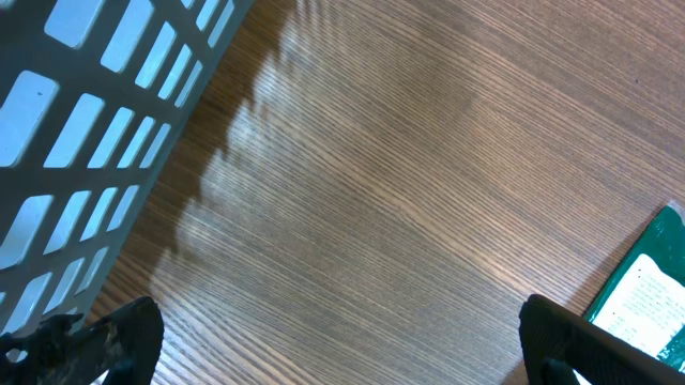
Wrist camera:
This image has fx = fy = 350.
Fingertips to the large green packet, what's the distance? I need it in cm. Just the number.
26.1
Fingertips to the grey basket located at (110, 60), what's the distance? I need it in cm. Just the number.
12.7
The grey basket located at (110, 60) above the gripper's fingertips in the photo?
yes
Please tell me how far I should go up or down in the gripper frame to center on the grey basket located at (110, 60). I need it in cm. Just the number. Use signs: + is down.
-6.0
